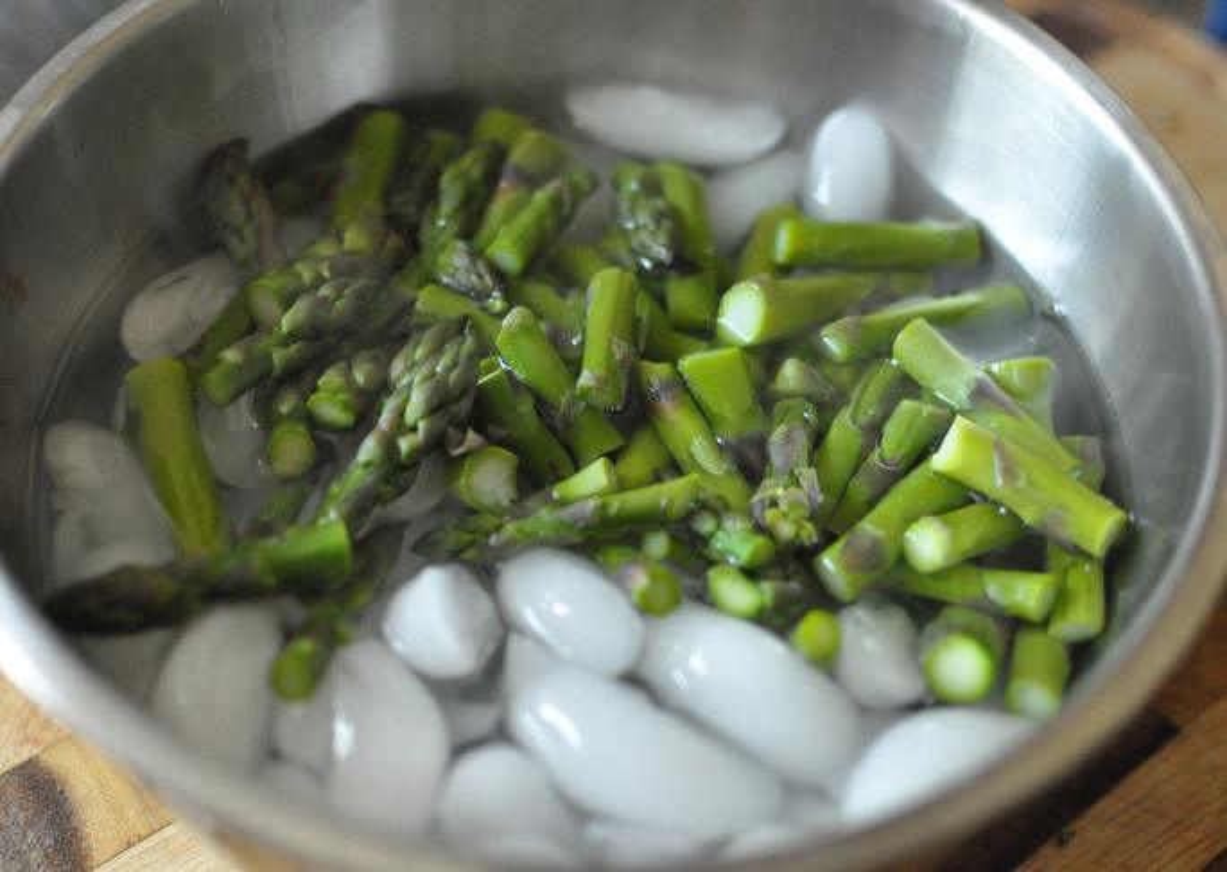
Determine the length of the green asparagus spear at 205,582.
Best guess, 52mm.
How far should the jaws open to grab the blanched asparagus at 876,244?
Looks like 9mm.
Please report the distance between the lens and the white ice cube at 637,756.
Looks like 284mm.
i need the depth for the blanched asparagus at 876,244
It's roughly 382mm from the lens.
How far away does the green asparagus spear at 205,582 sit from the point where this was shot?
I'd estimate 300mm.
